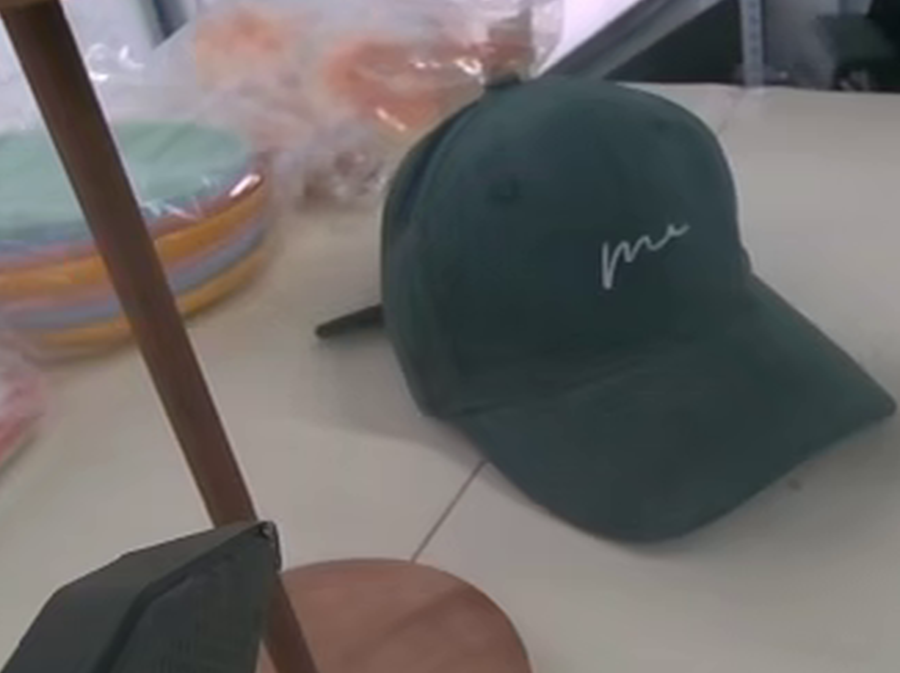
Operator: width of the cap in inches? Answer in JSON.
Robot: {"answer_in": 6}
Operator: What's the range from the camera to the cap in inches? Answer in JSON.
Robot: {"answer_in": 18}
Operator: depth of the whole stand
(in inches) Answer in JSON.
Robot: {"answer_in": 10}
